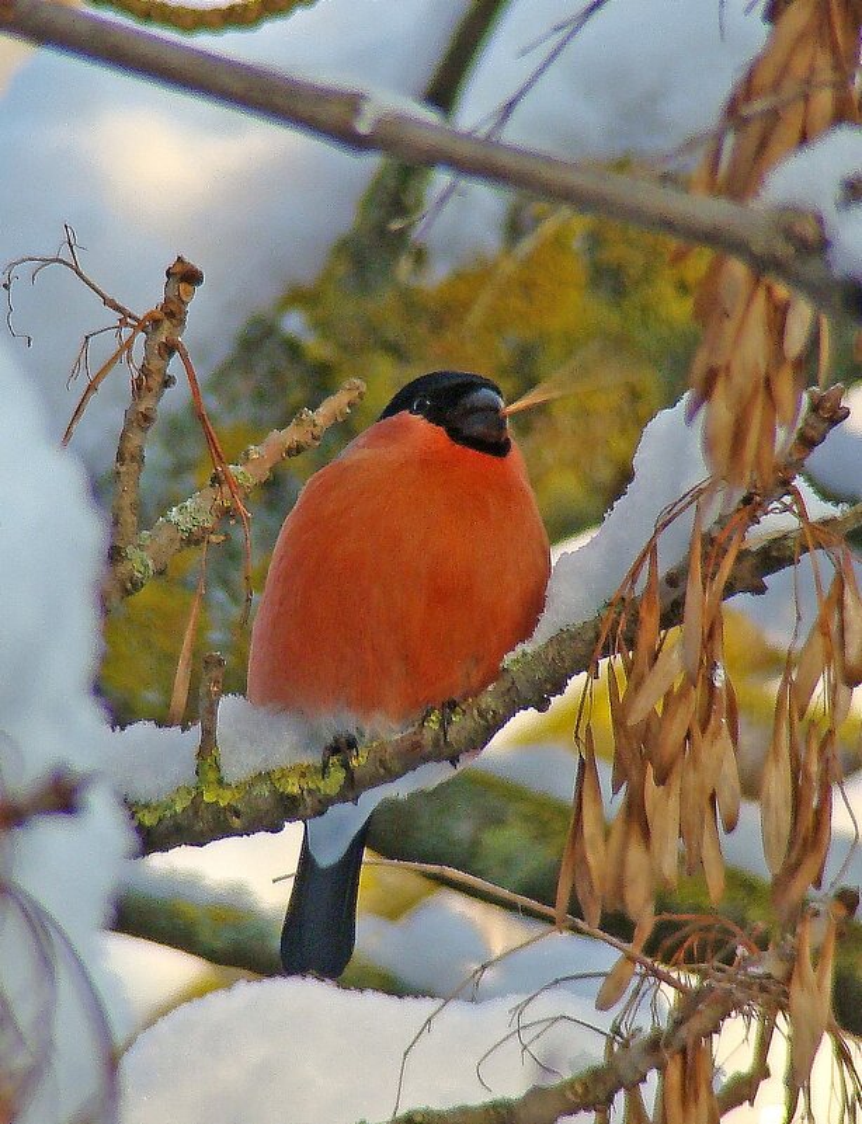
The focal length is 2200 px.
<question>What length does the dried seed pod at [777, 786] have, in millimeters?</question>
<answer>43 millimeters</answer>
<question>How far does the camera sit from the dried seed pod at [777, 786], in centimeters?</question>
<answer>47.7 centimeters</answer>
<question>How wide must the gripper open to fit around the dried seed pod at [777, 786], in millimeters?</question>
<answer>6 millimeters</answer>
